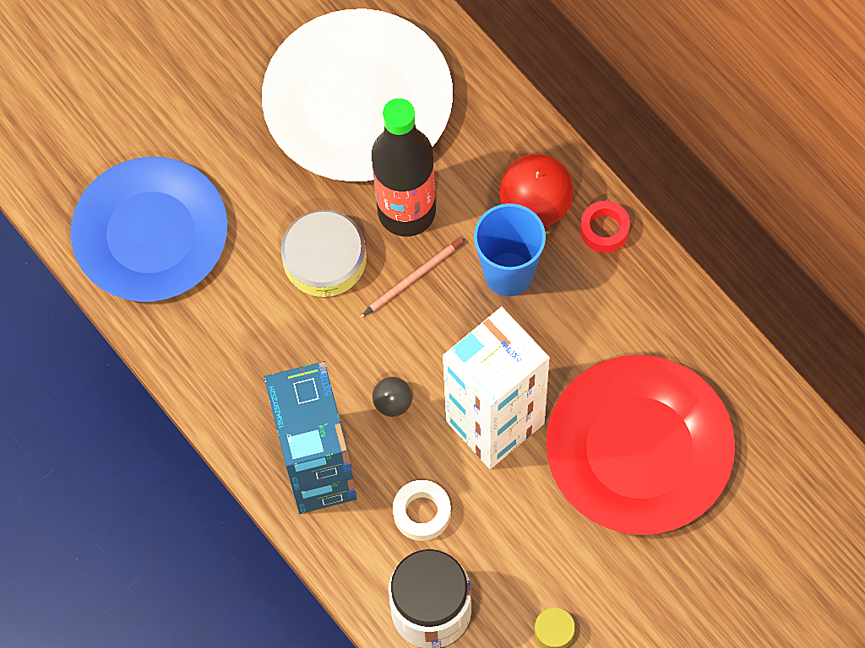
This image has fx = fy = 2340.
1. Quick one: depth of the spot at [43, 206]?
2.42 m.
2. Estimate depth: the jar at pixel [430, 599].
2.16 m.
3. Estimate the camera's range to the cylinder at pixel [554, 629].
2.23 m.
